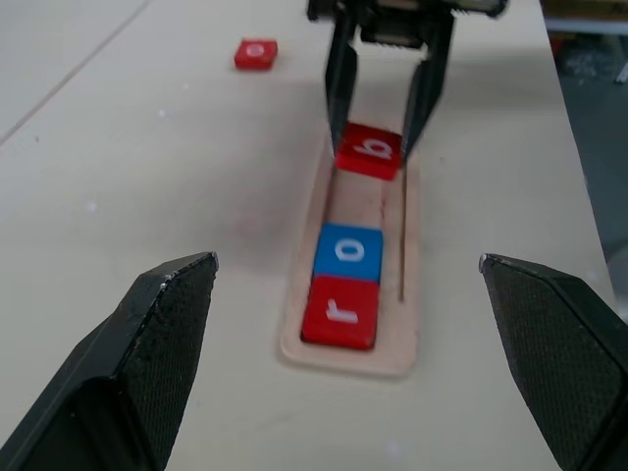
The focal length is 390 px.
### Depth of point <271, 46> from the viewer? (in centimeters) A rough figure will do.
Approximately 31 cm.

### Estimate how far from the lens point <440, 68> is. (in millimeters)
Approximately 184 mm.

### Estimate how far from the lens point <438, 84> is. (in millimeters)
Approximately 185 mm.

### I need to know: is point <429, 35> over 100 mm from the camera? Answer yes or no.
Yes.

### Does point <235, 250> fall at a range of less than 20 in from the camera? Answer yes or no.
Yes.

